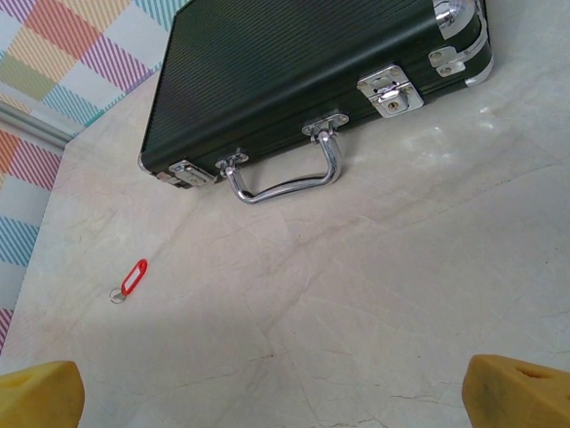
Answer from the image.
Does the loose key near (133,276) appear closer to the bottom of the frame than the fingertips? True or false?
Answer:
false
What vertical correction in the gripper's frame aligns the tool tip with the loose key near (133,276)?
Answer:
0.160 metres down
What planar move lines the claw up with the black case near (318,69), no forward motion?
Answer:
0.030 metres to the right and 0.060 metres up
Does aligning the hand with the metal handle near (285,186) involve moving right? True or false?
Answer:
true
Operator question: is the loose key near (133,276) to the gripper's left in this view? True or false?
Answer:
true
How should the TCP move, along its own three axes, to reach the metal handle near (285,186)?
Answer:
0.014 metres to the right, 0.026 metres down and 0.219 metres forward
